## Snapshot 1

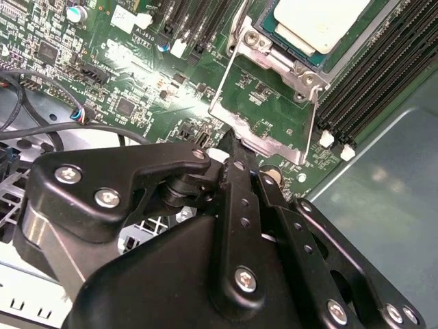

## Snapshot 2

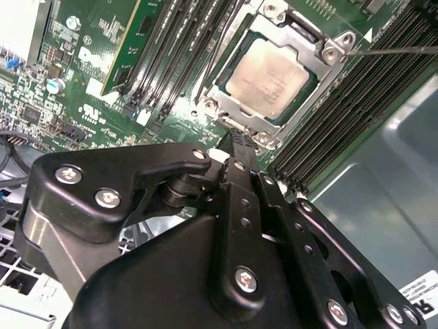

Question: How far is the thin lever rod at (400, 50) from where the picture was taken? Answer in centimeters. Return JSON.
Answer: {"estimate_cm": 13.0}

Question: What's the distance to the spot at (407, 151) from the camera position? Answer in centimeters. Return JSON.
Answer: {"estimate_cm": 17.0}

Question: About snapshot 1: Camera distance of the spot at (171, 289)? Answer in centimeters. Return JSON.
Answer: {"estimate_cm": 5.9}

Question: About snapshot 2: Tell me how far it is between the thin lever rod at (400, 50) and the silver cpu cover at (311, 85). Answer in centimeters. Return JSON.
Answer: {"estimate_cm": 5.5}

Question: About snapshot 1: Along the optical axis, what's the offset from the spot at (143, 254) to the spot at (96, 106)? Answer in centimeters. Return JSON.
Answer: {"estimate_cm": 13.2}

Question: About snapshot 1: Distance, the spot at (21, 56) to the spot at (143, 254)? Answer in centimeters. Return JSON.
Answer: {"estimate_cm": 18.6}

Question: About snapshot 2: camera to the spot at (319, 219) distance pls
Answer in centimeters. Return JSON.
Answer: {"estimate_cm": 11.5}

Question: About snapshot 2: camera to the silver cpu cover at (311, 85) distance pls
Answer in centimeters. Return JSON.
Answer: {"estimate_cm": 17.8}

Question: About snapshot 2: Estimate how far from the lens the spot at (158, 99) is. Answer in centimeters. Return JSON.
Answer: {"estimate_cm": 18.7}

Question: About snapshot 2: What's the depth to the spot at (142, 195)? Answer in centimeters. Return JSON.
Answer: {"estimate_cm": 9.5}

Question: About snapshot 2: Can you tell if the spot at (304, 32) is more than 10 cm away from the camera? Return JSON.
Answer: {"estimate": true}

